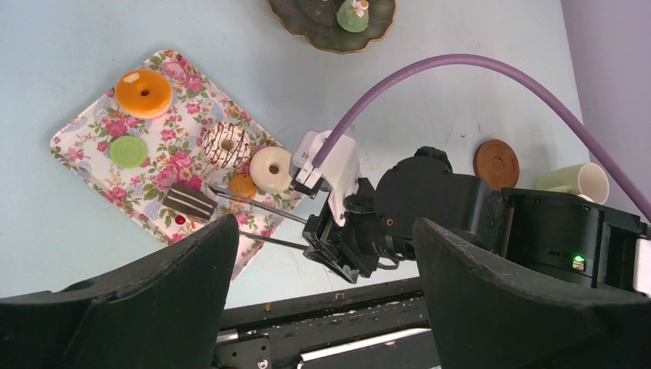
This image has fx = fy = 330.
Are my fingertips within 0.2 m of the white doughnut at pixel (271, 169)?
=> no
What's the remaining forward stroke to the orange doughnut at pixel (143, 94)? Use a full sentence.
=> For the fingertips to be even with the orange doughnut at pixel (143, 94), the arm must advance 0.294 m.
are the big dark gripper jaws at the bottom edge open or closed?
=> they're open, with a wide gap between them.
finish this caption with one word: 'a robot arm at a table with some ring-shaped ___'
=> doughnuts
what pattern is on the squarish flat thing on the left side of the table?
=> pink flowers with green leaves
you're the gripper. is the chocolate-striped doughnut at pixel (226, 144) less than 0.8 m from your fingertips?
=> yes
